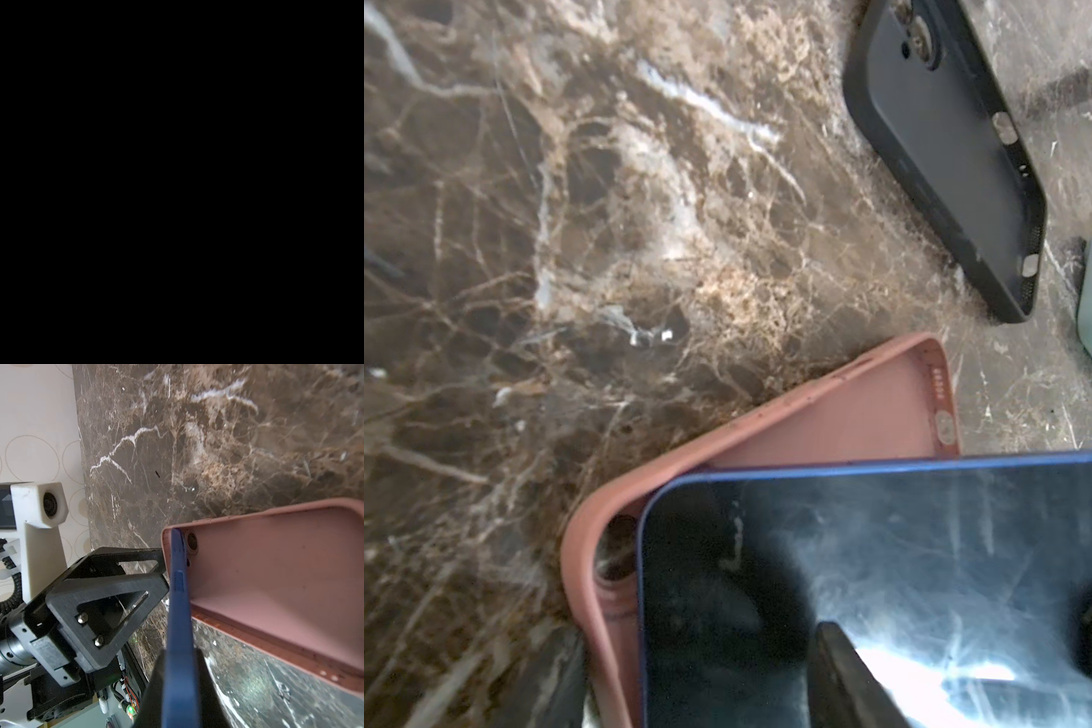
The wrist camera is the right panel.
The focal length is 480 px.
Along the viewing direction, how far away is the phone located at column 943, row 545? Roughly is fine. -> about 102 millimeters
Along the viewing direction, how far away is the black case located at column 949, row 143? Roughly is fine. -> about 199 millimeters
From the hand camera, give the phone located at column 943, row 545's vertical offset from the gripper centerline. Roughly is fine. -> 12 millimeters up
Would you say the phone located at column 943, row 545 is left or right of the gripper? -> right
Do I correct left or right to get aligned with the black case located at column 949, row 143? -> right
